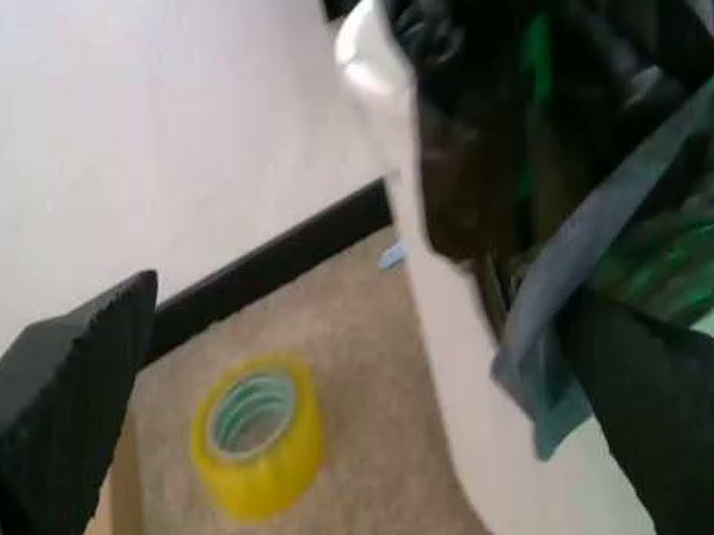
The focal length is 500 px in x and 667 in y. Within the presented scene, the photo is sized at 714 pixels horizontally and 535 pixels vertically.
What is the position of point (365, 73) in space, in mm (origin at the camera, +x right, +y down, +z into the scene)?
(3, -68, 237)

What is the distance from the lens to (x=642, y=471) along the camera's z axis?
0.10m

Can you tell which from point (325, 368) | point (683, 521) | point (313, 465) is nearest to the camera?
point (683, 521)

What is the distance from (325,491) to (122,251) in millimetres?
310

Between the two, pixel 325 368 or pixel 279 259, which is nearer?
pixel 325 368

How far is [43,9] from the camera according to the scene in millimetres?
439

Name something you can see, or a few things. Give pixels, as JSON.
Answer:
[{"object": "yellow tape roll", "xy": [259, 434]}]

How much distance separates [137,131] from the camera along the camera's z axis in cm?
50.7

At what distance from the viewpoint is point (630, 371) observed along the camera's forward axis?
0.338 feet

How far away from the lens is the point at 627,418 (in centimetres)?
10.4

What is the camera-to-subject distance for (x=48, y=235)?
50.4 centimetres

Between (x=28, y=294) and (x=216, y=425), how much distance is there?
258mm

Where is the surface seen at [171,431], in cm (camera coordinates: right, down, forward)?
(-19.9, 13.2, 51.1)

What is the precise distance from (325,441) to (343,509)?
6.1cm

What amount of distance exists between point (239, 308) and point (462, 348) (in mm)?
398

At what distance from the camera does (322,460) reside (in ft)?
1.46

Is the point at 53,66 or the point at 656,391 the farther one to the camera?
the point at 53,66

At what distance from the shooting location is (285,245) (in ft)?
2.02
